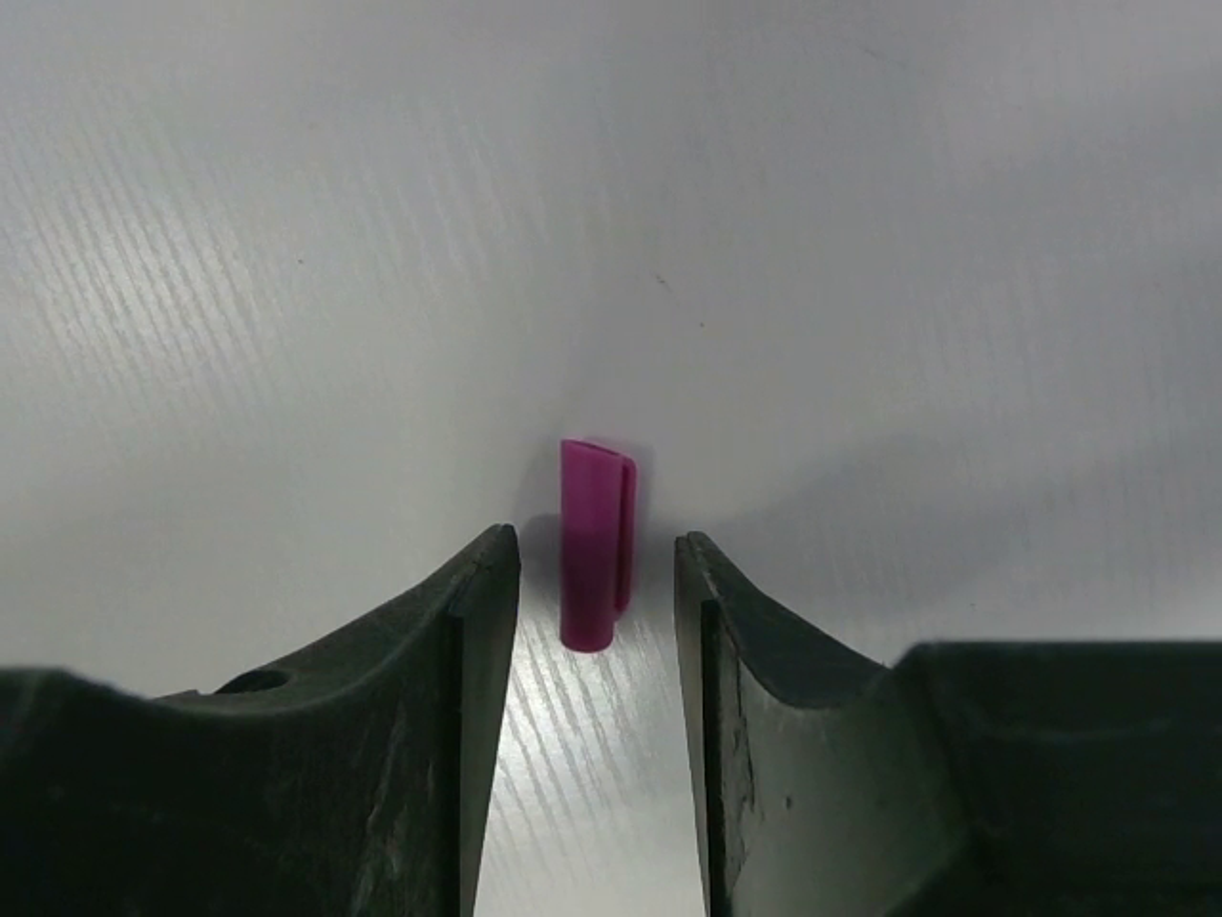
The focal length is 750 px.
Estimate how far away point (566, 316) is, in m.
0.14
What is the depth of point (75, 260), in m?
0.15
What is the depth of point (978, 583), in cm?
15.1
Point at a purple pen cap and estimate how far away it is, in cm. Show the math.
Pixel: (596, 476)
Endpoints: (597, 650), (599, 448)
Span in pixels = √((599 - 597)² + (650 - 448)²) = 202 px
Physical span ≈ 4.2 cm
Depth = focal length · physical span / span in pixels = 750 · 4.2 / 202 = 15.6 cm
